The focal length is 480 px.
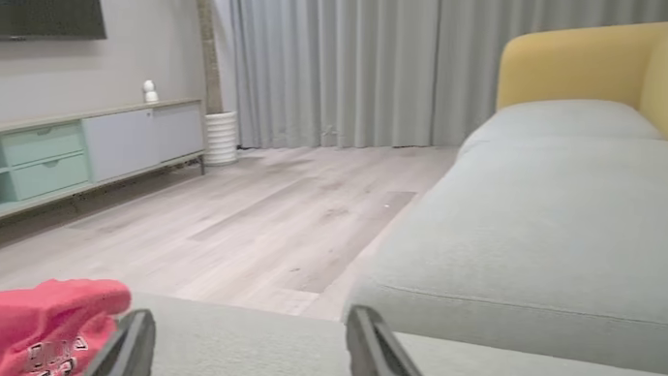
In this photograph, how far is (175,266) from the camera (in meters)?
1.604

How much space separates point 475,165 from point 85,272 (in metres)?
1.284

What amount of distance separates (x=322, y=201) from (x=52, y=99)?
1.578 m

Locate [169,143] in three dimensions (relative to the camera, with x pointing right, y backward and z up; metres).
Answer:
(-0.999, -2.899, 0.280)

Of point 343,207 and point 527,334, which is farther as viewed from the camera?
point 343,207

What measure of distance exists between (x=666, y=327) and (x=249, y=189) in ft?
7.754

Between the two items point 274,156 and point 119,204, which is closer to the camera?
point 119,204

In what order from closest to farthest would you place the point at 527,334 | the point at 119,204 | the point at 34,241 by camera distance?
the point at 527,334 < the point at 34,241 < the point at 119,204

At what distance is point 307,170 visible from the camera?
322.2 cm

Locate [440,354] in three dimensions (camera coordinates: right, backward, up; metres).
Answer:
(0.087, -0.389, -0.134)

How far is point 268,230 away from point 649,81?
5.701ft

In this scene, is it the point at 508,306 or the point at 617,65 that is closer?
the point at 508,306

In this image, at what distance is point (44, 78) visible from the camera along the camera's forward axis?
8.045ft

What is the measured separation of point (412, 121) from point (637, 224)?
3200mm

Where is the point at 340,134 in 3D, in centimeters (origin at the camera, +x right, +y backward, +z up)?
(3.5, -406.9, 41.9)

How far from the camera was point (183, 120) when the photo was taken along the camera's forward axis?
3.032 m

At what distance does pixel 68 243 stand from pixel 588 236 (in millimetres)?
1921

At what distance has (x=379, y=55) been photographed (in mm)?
3858

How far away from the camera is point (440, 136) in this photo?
3.847 metres

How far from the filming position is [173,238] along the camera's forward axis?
1.903 meters

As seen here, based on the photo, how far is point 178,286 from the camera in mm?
1427

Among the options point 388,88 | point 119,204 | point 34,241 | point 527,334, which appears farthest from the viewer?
point 388,88

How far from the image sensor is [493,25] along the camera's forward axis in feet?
11.823
